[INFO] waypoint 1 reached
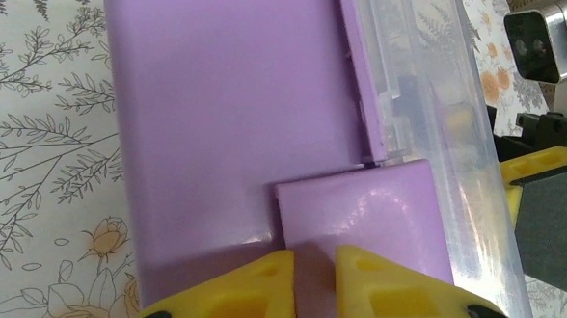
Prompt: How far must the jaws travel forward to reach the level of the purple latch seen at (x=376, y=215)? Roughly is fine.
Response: 12 mm

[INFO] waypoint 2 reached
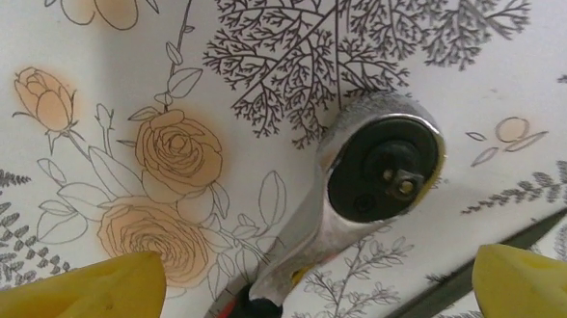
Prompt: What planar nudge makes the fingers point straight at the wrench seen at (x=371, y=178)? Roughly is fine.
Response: right 11 mm and up 26 mm

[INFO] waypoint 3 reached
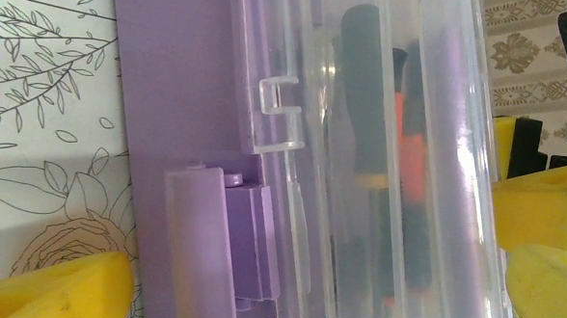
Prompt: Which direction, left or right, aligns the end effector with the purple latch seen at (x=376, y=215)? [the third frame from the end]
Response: right

